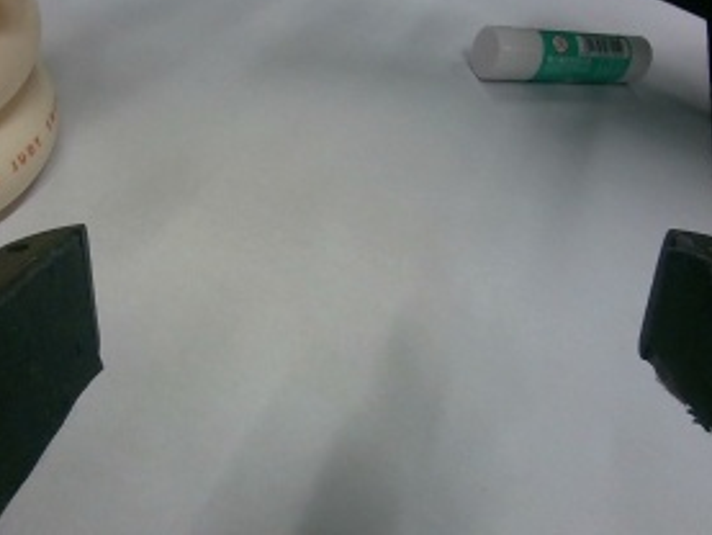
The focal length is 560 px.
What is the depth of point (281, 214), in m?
0.201
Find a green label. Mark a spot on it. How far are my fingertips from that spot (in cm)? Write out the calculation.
Where the fingertips would meet: pixel (363, 264), depth ~ 11.4 cm
Green label: pixel (587, 57), depth ~ 28.5 cm
Forward = object depth - fingertip depth = 28.5 - 11.4 = 17.1 cm
Right of the fingertips ~ 12.9 cm
Down from the fingertips ~ -9.4 cm
Straight-line distance = sqrt(forward**2 + right**2 + down**2) = sqrt(17.1**2 + 12.9**2 + (-9.4)**2) = 23.4 cm
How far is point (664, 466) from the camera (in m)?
0.164
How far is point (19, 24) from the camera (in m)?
0.150
